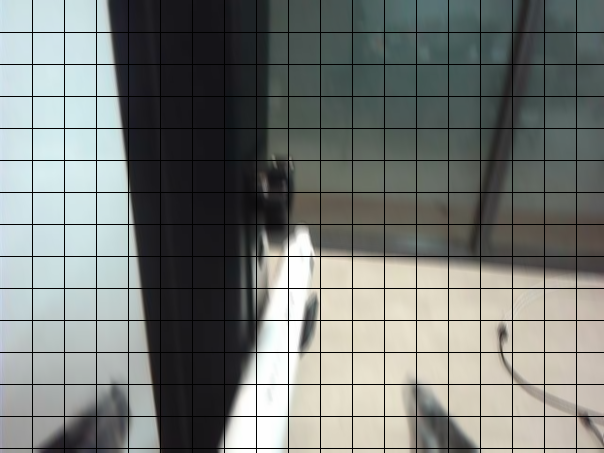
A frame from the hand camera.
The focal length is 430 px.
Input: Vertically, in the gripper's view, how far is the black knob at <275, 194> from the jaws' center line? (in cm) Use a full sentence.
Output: Relative to where the jaws point in the wrist view, the black knob at <275, 194> is 2.7 centimetres up.
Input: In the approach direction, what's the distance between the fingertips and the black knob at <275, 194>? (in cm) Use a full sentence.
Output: The forward offset of the black knob at <275, 194> from the gripper's fingertips along the approach axis is 4.5 centimetres.
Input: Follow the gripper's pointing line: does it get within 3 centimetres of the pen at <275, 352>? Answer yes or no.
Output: yes
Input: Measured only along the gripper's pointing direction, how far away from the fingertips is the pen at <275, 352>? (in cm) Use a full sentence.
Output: The gripper's remaining advance to be level with the pen at <275, 352> is 2.9 centimetres.
